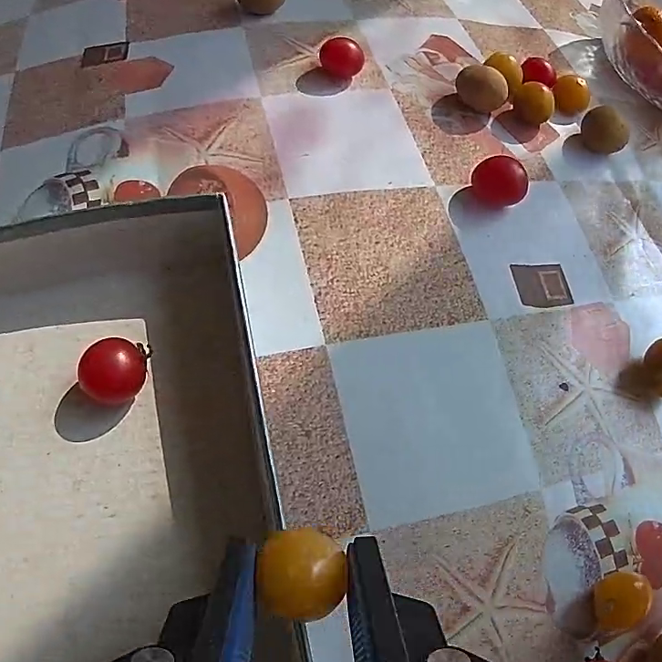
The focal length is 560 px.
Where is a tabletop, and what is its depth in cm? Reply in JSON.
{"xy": [417, 408], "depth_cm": 19.2}
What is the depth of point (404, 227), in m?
0.215
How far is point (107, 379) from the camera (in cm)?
16.8
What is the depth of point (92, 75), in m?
0.239
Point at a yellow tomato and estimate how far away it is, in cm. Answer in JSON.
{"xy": [300, 574], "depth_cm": 11.3}
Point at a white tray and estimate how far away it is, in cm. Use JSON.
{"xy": [248, 371], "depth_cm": 16.3}
